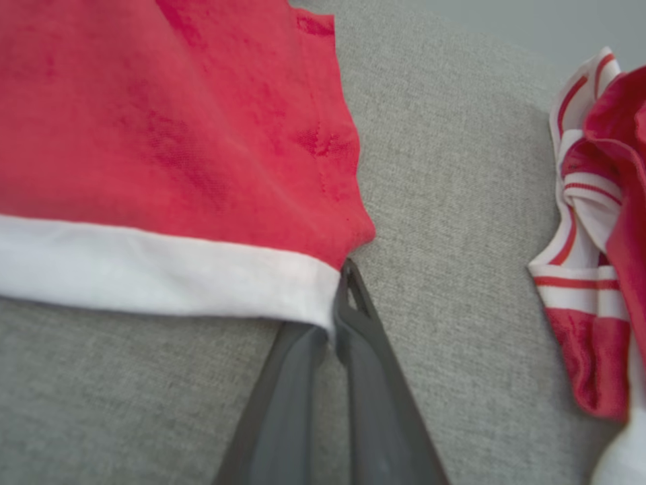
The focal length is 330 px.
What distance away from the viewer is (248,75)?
0.128 m

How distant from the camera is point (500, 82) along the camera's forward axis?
19.4 centimetres

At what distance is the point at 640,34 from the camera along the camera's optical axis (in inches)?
16.66

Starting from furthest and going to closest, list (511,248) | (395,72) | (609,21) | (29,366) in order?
1. (609,21)
2. (395,72)
3. (511,248)
4. (29,366)

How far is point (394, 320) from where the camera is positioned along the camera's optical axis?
102 millimetres

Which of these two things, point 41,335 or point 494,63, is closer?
point 41,335

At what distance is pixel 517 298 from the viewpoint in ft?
0.383

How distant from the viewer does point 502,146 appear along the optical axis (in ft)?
0.519

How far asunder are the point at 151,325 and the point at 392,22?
0.218m

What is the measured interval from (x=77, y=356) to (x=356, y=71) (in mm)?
160

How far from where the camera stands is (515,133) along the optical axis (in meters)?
0.167

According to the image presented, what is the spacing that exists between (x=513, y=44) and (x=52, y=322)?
0.995 feet

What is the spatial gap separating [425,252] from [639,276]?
0.211 ft

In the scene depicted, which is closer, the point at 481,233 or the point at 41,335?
the point at 41,335

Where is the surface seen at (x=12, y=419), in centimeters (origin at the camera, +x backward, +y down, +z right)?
(-7.1, 4.1, -7.2)

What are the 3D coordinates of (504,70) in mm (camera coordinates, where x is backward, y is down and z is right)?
(-206, -108, 114)

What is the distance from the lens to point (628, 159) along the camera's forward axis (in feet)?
0.396

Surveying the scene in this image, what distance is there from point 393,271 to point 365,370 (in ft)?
0.165

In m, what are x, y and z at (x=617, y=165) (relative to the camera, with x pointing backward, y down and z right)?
(-0.131, -0.031, 0.118)

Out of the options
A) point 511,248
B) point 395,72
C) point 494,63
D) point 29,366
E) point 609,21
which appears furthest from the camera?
point 609,21

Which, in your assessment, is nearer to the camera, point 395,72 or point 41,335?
point 41,335

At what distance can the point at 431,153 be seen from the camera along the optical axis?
14.3 centimetres

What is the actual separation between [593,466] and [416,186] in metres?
0.105
